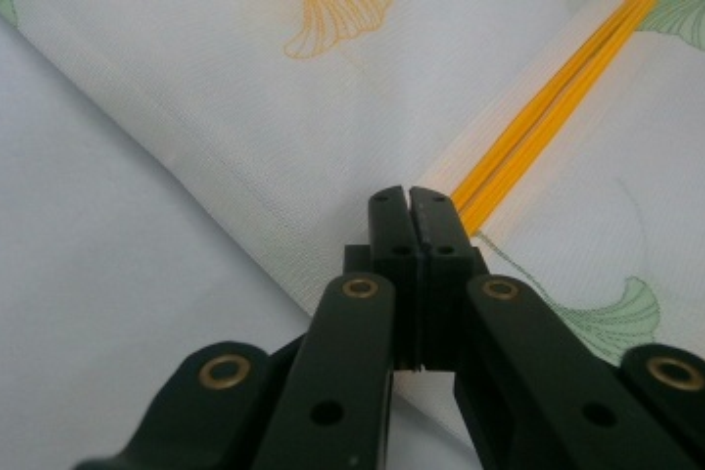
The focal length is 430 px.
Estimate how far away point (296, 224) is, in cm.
11.1
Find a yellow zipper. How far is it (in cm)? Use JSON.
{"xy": [504, 165], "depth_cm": 12.9}
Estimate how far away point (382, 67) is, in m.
0.133
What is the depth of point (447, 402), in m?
0.100
